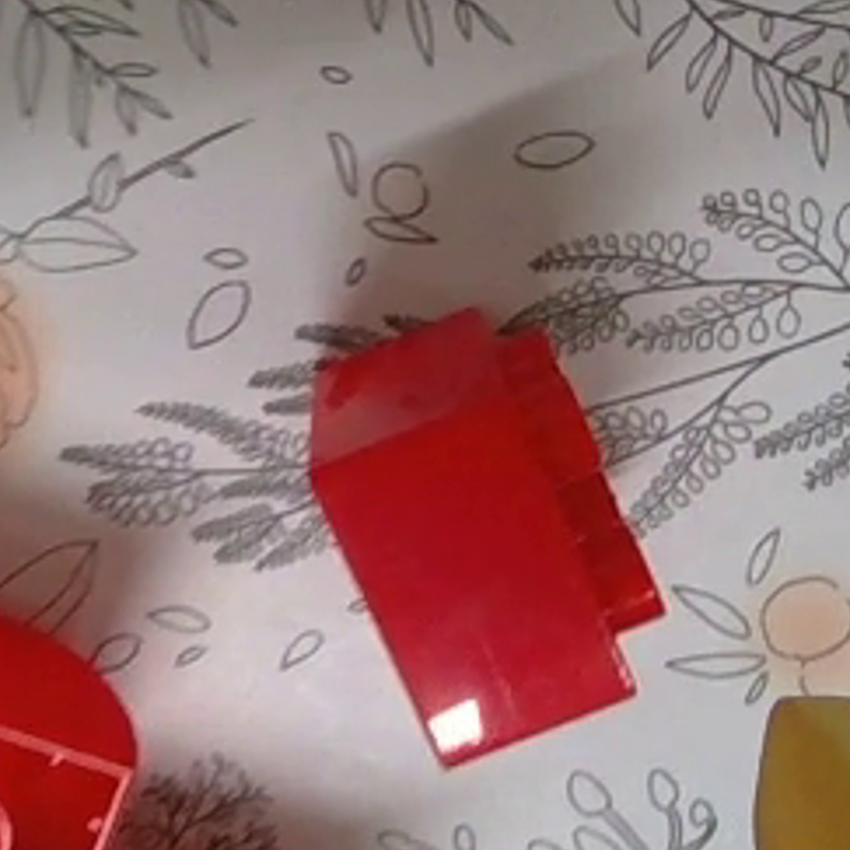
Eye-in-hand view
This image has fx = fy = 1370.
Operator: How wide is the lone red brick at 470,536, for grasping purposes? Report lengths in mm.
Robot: roughly 26 millimetres
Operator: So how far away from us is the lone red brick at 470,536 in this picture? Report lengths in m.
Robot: roughly 0.125 metres
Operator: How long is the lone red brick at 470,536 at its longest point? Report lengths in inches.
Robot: roughly 1.6 inches
